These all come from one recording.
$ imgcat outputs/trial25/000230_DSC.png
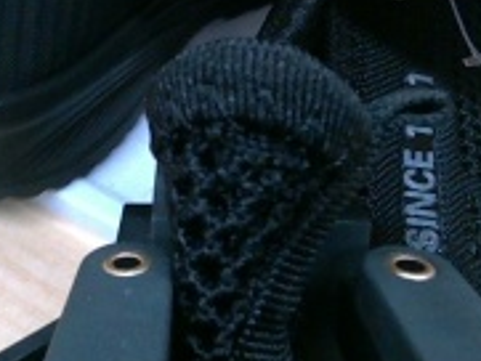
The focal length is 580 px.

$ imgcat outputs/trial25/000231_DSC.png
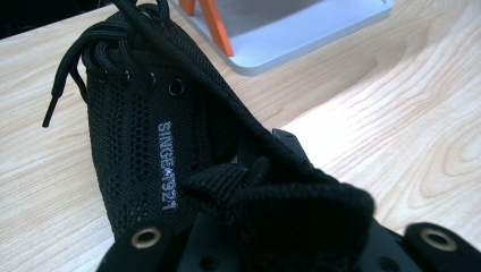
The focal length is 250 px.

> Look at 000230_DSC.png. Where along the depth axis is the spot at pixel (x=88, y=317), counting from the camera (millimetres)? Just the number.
66
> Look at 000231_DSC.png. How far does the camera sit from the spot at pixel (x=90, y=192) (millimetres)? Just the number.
205
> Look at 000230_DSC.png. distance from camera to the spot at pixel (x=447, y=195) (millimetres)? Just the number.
128
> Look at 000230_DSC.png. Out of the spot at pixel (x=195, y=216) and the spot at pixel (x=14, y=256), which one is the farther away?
spot at pixel (x=14, y=256)
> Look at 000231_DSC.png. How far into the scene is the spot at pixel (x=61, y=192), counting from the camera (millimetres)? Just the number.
196
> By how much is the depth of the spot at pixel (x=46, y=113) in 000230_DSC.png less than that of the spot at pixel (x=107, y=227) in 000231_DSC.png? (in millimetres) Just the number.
27
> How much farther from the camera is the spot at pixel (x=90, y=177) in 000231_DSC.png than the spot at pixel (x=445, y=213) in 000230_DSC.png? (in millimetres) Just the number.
91
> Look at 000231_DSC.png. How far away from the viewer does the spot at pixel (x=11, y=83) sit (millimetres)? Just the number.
275
